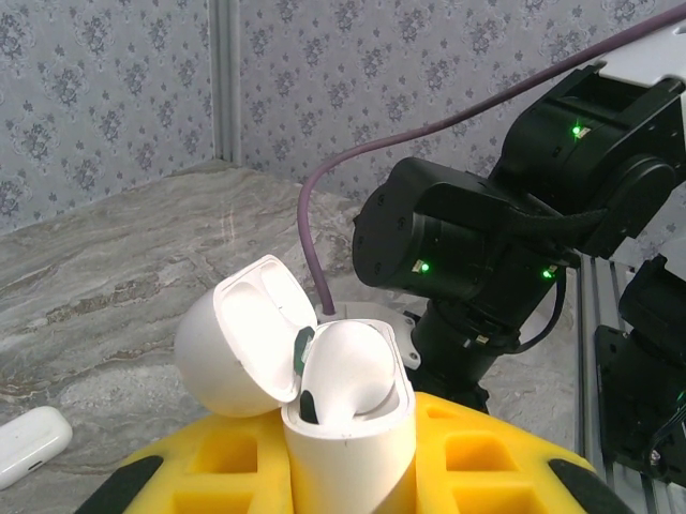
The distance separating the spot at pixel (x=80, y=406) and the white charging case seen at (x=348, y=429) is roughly 15 inches.
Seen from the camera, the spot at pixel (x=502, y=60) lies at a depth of 25 inches.
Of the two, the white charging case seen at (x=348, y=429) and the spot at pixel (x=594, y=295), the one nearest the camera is the white charging case seen at (x=348, y=429).
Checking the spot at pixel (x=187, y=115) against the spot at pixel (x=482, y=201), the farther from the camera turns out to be the spot at pixel (x=187, y=115).
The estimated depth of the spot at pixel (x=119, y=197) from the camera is 26 inches.
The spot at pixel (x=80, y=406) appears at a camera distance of 14 inches.
